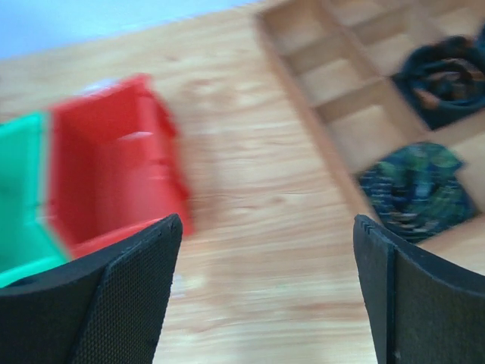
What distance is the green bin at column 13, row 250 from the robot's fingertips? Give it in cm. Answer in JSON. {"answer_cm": 38.3}
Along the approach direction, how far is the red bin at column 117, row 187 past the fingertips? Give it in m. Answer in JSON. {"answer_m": 0.164}
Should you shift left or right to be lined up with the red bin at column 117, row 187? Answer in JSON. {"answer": "left"}
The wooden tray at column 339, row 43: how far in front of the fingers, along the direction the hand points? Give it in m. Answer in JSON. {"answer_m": 0.298}
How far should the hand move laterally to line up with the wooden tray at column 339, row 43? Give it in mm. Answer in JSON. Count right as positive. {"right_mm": 75}
